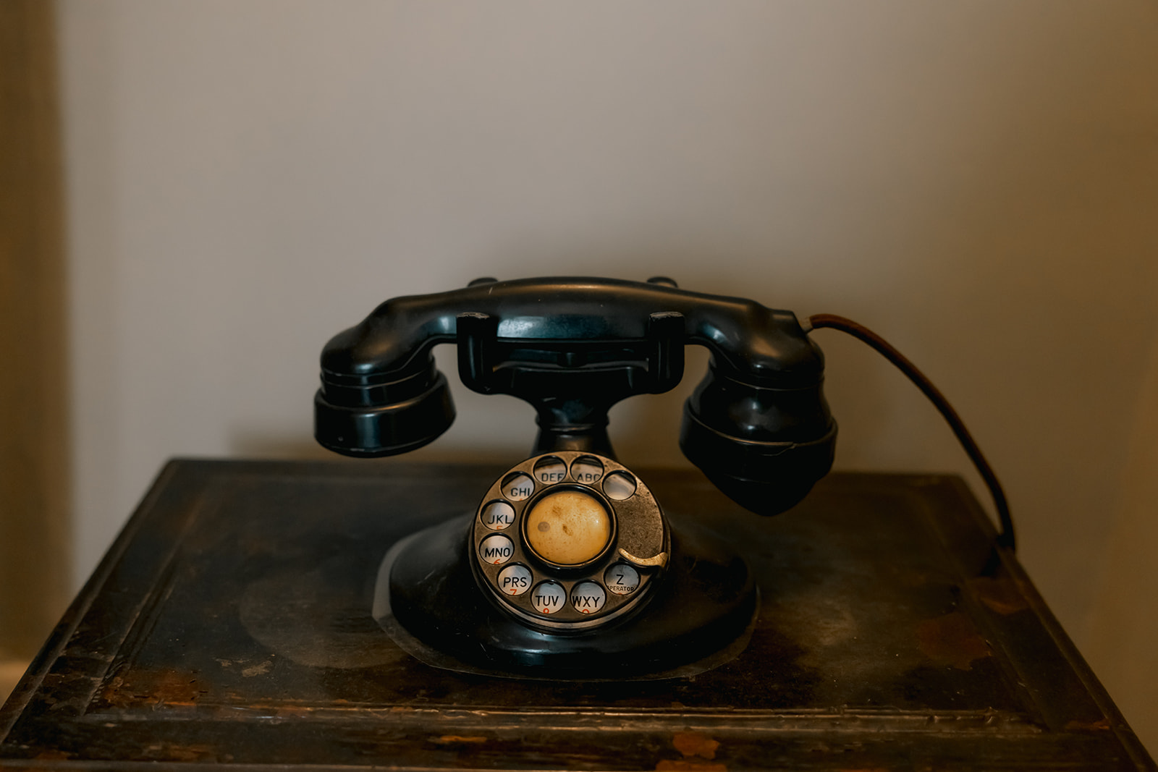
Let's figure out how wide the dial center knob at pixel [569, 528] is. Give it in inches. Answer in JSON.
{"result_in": 1.2}
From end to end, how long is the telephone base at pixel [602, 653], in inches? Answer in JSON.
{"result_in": 5.7}
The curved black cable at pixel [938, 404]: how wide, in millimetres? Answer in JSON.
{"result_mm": 6}
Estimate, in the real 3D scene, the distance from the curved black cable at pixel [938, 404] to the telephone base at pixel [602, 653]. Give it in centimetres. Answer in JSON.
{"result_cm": 19.2}
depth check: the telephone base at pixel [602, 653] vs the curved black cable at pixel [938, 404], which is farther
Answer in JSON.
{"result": "curved black cable"}
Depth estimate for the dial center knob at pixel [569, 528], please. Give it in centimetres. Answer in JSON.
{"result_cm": 48.6}
